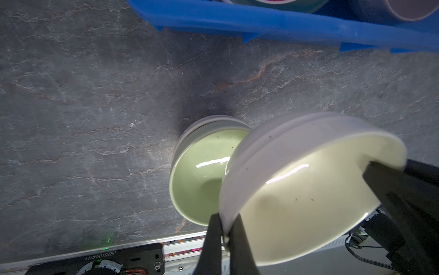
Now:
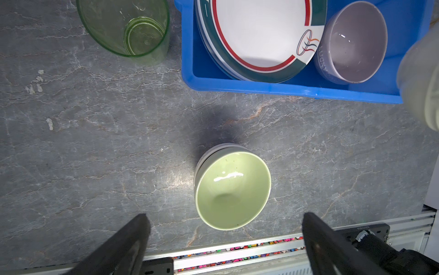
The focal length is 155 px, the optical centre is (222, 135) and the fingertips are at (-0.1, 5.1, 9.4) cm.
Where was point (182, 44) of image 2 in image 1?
out of view
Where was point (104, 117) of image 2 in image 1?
[41, 80]
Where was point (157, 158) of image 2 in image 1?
[127, 135]
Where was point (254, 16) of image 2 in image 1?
out of view
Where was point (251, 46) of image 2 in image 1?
out of view
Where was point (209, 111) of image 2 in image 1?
[193, 71]
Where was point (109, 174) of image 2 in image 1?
[67, 156]
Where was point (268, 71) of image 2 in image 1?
[280, 2]
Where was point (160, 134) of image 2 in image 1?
[127, 103]
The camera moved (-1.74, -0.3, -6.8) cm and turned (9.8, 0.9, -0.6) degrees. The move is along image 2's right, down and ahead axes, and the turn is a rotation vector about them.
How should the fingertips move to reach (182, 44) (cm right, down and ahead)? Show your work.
In image 1: out of view, so can't triangulate
Estimated depth ≈ 16.3 cm
Right of the camera ≈ -4.2 cm
Down from the camera ≈ -9.0 cm
From the fingertips = (right, down, depth) - fingertips = (-4.2, -9.0, 16.3) - (-0.1, 5.1, 9.4) = (-4.1, -14.1, 6.9) cm
Is that point where the fingertips would close? no
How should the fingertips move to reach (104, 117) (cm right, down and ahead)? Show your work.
In image 1: (41, 80)
Lens distortion: small
With the camera's turn undone = (41, 80) rotated by (-9.8, -0.9, 0.6) degrees = (44, 106)
Disparity in x = 44 - 104 = -60 px
Pixels from centre = 44 - 222 = -178 px
Depth = (focal length * move right - pixels from centre * move ahead) / disparity = (155 * (-1.74) - (-178) * (-6.8)) / (-60) = (-269.7 - 1210.4) / (-60) = -1480.1 / (-60) = 24.7 cm
Right of the camera ≈ -18.9 cm
Down from the camera ≈ -2.6 cm
From the fingertips = (right, down, depth) - fingertips = (-18.9, -2.6, 24.7) - (-0.1, 5.1, 9.4) = (-18.8, -7.7, 15.3) cm
Is that point where the fingertips would close? no
